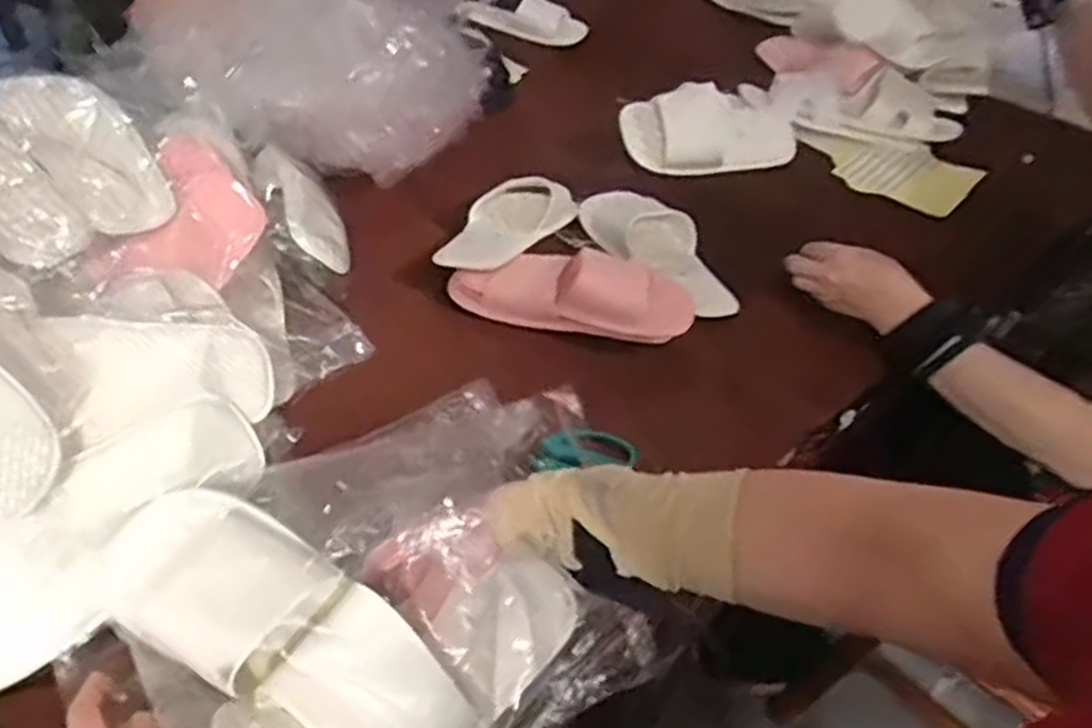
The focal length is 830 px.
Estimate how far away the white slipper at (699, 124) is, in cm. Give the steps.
Edges: (619, 132), (795, 132)
Actual size across the line of sight ≈ 24.3 cm
Apparent size = 795 - 619 = 176 px
Depth = focal length × actual size / apparent size = 830 × 24.3 / 176 = 114.6 cm
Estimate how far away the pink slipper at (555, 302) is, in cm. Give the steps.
Edges: (447, 280), (696, 313)
Actual size across the line of sight ≈ 25.9 cm
Apparent size = √((696 - 447)² + (313 - 280)²) = 251 px
Depth = focal length × actual size / apparent size = 830 × 25.9 / 251 = 85.6 cm
